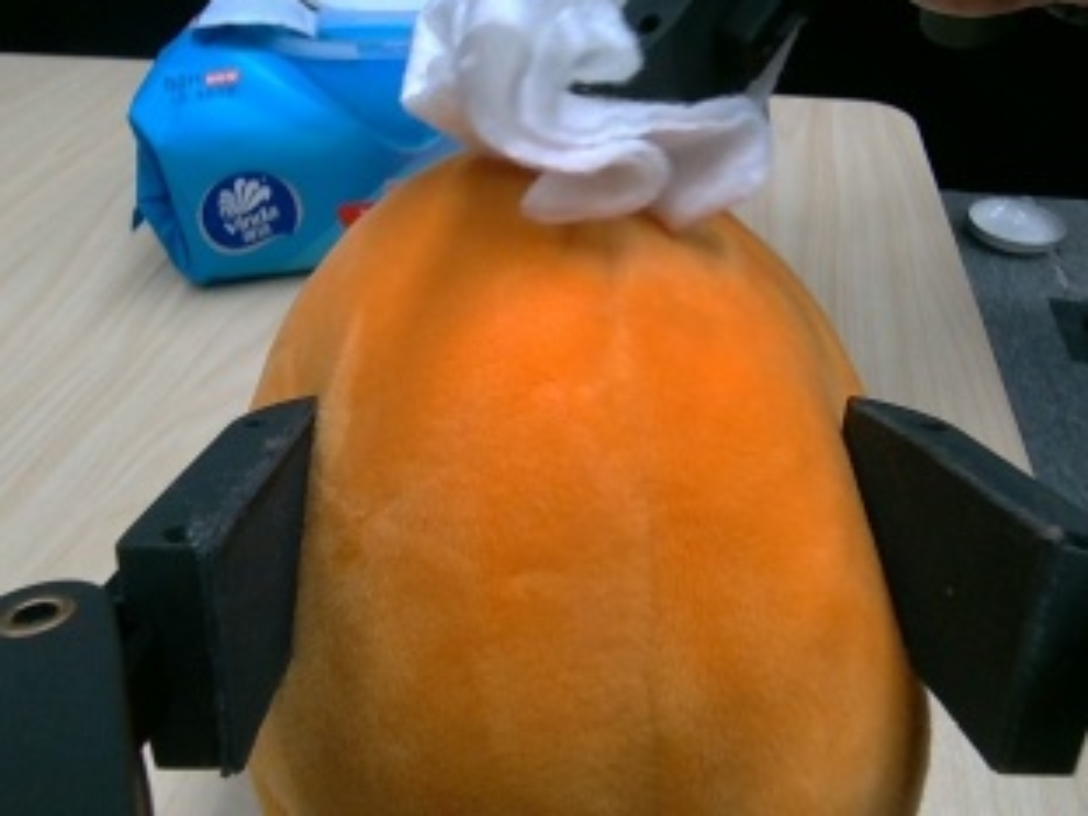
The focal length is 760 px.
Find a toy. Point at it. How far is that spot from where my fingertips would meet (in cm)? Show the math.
Where the fingertips would meet: at (578, 446), depth ≈ 11.4 cm
Toy: at (578, 502), depth ≈ 6.8 cm
Ahead = object depth − fingertip depth = 6.8 − 11.4 = -4.6 cm
Right of the fingertips ≈ -0.4 cm
Down from the fingertips ≈ 0.2 cm
Distance = √(ahead² + right² + down²) = √((-4.6)² + (-0.4)² + 0.2²) = 4.6 cm
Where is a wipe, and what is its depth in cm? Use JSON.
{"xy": [582, 99], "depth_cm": 8.6}
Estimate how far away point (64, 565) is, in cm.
20.3
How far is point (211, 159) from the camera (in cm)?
26.1
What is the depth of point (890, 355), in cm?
25.3
